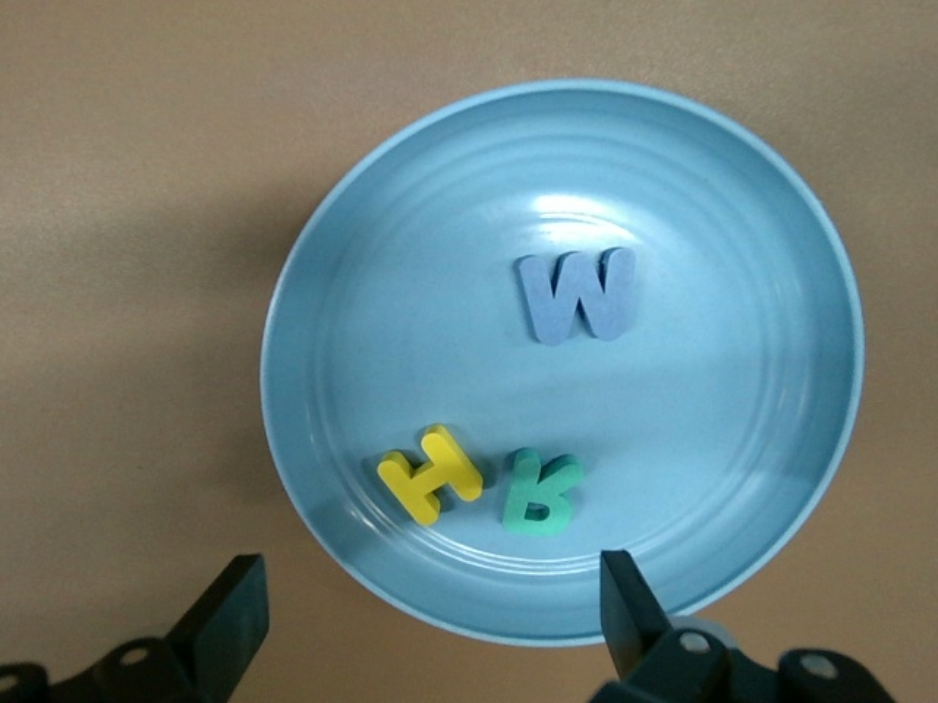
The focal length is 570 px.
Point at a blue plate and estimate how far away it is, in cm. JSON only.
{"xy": [733, 176], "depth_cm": 17.5}
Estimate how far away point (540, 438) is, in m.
0.21
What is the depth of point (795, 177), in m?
0.17
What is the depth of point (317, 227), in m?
0.17
